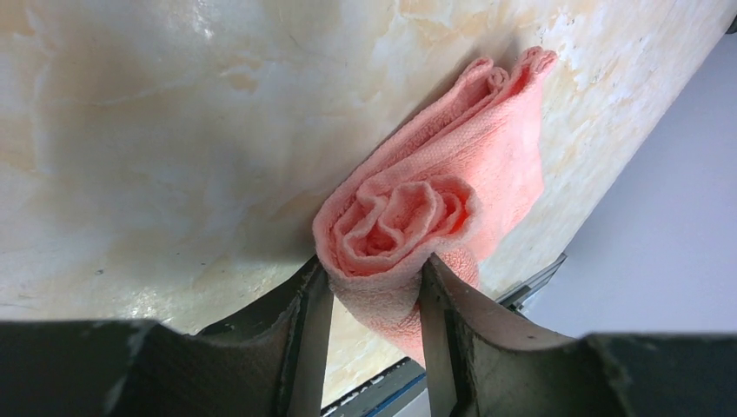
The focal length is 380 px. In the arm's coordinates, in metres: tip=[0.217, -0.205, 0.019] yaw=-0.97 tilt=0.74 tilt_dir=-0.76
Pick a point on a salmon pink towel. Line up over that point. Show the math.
Salmon pink towel: pixel (418, 209)
Going straight down, the gripper lands at: (352, 237)
Offset right in the image ≈ 0.009 m
Offset up in the image ≈ 0.028 m
Image right, in the arm's axes = (cos(yaw), sin(yaw)) = (cos(-0.97), sin(-0.97)) = (0.565, -0.825)
Image up, in the arm's axes = (-sin(yaw), cos(yaw)) = (0.825, 0.565)
Move = offset right · image right + offset up · image up = 0.009 · (0.565, -0.825) + 0.028 · (0.825, 0.565) = (0.028, 0.008) m
Target = tip + move = (0.217, -0.205) + (0.028, 0.008) = (0.245, -0.197) m
Distance to move = √(0.028² + 0.008²) = 0.029 m
Lined up to begin with (within 0.02 m)? 0.029 ≥ 0.02, so no
